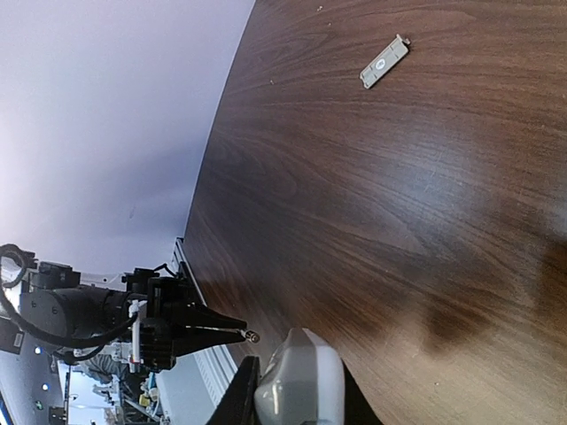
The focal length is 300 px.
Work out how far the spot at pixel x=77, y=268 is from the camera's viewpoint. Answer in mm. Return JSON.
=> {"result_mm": 667}
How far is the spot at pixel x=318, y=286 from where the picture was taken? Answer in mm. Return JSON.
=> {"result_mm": 281}
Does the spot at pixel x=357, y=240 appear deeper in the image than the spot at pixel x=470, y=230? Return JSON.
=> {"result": true}
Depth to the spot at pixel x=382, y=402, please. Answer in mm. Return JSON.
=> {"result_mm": 191}
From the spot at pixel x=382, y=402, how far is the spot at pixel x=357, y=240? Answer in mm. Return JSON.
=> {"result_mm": 136}
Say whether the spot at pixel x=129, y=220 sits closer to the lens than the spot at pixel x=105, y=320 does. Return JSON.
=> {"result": false}
